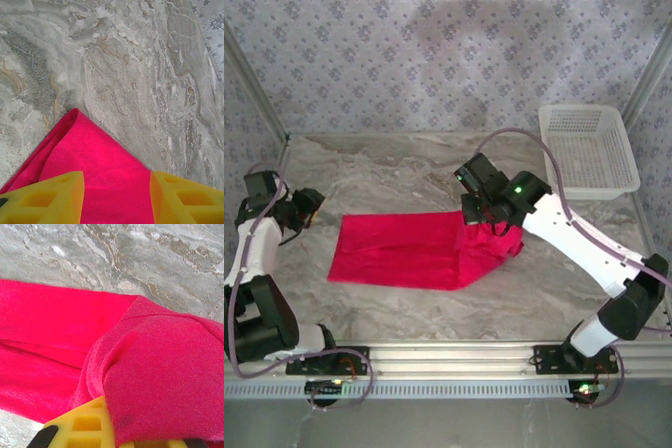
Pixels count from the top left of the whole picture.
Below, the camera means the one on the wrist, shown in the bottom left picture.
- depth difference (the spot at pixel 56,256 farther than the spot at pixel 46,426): 29 cm
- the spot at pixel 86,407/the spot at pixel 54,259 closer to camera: the spot at pixel 86,407
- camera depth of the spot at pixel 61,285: 34 cm
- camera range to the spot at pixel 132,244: 34 cm
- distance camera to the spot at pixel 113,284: 33 cm
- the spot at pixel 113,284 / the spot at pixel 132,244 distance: 9 cm
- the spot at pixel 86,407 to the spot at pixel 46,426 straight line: 2 cm
